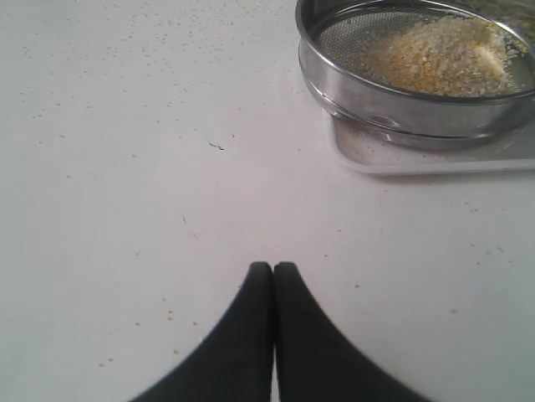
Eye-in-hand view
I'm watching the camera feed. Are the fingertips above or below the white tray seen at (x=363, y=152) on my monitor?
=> Below
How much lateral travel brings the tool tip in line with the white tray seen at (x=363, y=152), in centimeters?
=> Right 7.1 centimeters
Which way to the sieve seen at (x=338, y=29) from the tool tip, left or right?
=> Right
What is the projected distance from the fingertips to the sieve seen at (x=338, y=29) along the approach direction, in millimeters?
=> Around 309 millimeters
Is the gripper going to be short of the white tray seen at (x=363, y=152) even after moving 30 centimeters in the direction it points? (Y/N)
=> N
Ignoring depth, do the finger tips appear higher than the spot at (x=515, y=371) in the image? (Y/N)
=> Y
